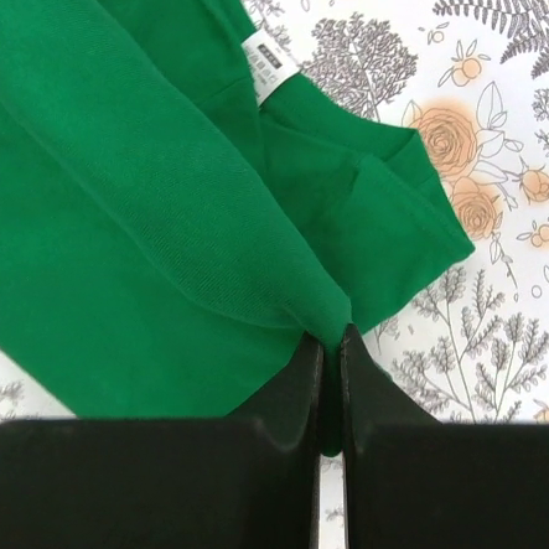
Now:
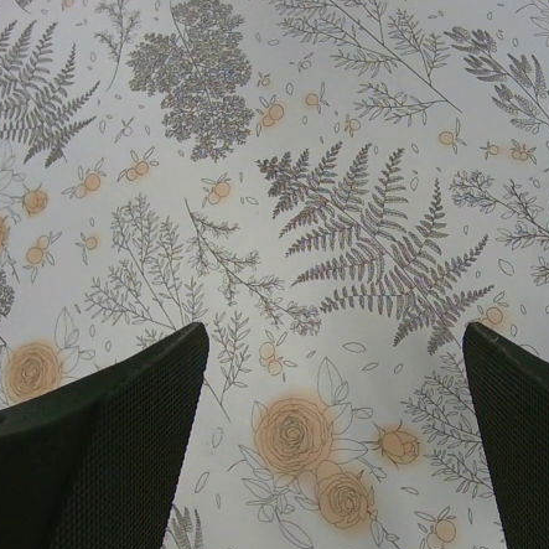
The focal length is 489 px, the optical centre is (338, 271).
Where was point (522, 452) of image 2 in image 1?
on the gripper
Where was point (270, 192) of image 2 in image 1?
hidden
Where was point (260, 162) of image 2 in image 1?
hidden
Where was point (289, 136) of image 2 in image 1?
hidden
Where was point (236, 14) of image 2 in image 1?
hidden
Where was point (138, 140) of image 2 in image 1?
out of view
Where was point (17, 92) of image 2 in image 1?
out of view
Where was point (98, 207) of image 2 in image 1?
out of view
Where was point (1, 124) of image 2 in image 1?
out of view
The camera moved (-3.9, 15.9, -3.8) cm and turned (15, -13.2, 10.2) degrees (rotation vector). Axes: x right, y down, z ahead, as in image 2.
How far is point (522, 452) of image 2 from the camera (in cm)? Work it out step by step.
Same point in image 1: it moves with the camera, so can't triangulate
Depth ≈ 10.3 cm
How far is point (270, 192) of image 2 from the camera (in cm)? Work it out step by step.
Same point in image 1: hidden, so can't triangulate
Depth ≈ 29.6 cm
